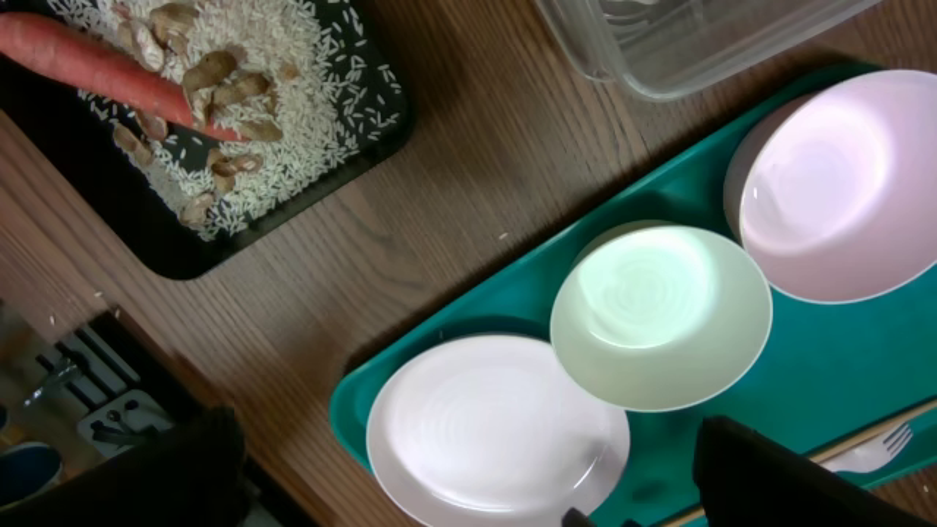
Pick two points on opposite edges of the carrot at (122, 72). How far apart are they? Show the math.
Physical size ~ 2.4 cm
Edge pixels: (111, 98), (129, 58)
Apparent size = sqrt((129 - 111)**2 + (98 - 58)**2) = 44 px
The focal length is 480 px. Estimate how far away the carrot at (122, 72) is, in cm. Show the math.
Distance = focal length * physical size / apparent size = 480 * 2.4 / 44 = 26.2 cm
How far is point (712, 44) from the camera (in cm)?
26.0
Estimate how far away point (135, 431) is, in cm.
33.8
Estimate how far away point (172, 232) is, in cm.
30.0
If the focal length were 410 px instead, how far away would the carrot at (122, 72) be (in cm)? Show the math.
Distance = focal length * physical size / apparent size = 410 * 2.4 / 44 = 22.4 cm
